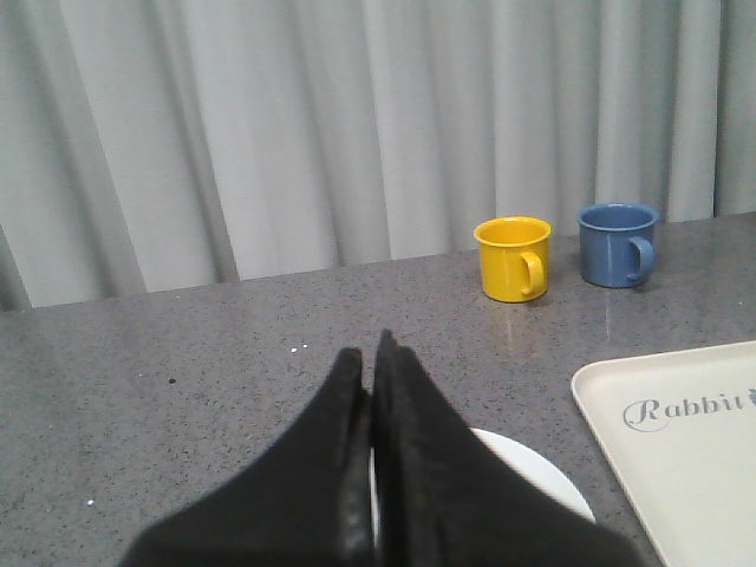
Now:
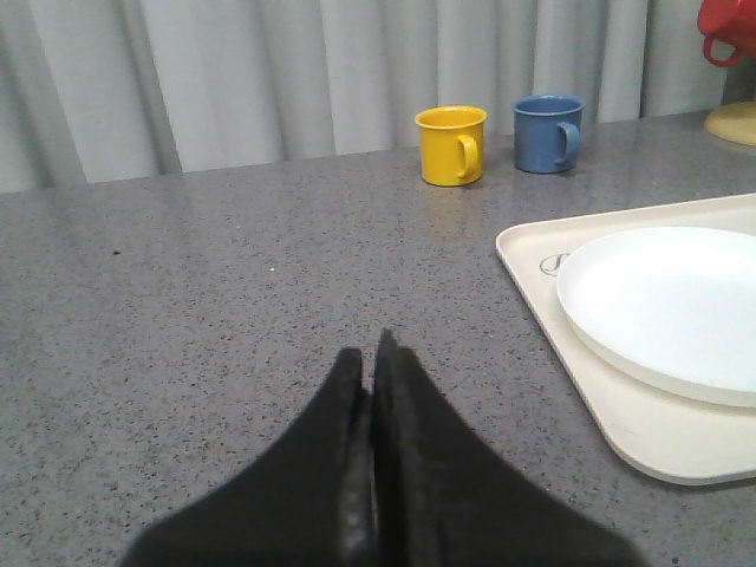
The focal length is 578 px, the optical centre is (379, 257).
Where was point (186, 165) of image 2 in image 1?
[243, 273]
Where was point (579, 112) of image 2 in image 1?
[652, 226]
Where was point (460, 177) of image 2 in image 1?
[524, 294]
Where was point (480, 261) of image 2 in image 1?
[553, 406]
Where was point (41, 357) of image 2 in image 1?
[93, 518]
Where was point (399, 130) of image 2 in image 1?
[457, 233]
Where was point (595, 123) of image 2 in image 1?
[667, 223]
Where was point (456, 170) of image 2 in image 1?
[520, 287]
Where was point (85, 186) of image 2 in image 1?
[144, 295]
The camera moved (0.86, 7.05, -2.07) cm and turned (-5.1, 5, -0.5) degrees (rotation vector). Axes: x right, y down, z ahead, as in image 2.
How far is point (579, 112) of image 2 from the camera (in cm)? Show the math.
Same point in image 1: (652, 226)
Lens distortion: small
Without the rotation = (652, 226) rotated by (5.1, -5, 0.5) degrees = (595, 178)
Parallax in y = 178 - 112 = 66 px
Pixels from centre = 178 - 257 = -79 px
Depth = (focal length * move down - pixels from centre * move ahead) / parallax = (578 * 7.05 - (-79) * (-2.07)) / 66 = (4074.9 - 163.53) / 66 = 3911.37 / 66 = 59.3 cm
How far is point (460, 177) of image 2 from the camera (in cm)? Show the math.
Same point in image 1: (524, 294)
Lens distortion: small
Without the rotation = (524, 294) rotated by (5.1, -5, 0.5) degrees = (471, 243)
Parallax in y = 243 - 177 = 66 px
Pixels from centre = 243 - 257 = -14 px
Depth = (focal length * move down - pixels from centre * move ahead) / parallax = (578 * 7.05 - (-14) * (-2.07)) / 66 = (4074.9 - 28.98) / 66 = 4045.92 / 66 = 61.3 cm
